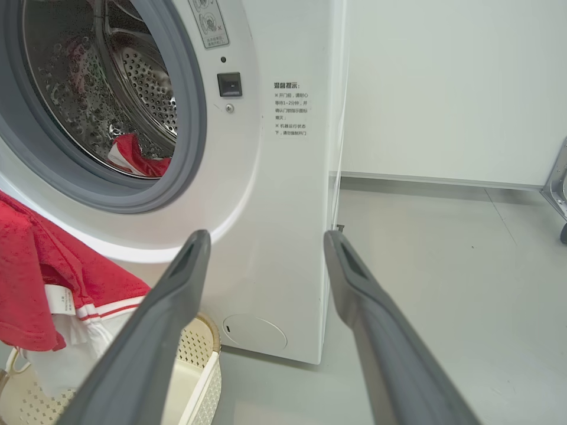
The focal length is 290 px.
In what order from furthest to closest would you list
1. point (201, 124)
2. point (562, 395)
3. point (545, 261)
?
point (545, 261) > point (562, 395) > point (201, 124)

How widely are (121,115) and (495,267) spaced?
2.560ft

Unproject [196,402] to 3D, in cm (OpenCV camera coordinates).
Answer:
(-8.6, 18.8, 26.7)

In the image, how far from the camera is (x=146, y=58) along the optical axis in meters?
0.532

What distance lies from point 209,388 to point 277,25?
1.085ft

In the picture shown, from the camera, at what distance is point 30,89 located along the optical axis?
33.7cm

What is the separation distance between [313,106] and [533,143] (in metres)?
0.695

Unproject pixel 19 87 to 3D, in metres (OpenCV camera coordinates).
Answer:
(-0.316, -0.152, 0.323)

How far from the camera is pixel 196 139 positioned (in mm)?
262

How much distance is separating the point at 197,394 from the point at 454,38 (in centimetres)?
73.7

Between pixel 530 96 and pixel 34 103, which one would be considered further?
pixel 530 96

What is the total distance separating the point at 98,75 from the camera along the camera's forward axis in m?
0.517

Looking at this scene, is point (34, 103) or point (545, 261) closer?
point (34, 103)

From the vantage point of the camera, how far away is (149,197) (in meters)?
0.310

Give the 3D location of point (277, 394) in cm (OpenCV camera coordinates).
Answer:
(-1.0, 25.7, 39.3)

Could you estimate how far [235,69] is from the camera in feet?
0.751

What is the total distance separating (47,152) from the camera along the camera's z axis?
13.37 inches

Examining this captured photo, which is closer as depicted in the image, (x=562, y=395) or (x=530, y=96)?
(x=562, y=395)

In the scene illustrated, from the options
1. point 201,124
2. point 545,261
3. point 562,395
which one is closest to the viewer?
point 201,124

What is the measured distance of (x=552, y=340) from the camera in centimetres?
46.1

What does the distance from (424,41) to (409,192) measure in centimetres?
36.5

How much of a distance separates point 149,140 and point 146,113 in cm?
5.6

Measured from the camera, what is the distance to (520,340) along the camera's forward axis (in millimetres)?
463
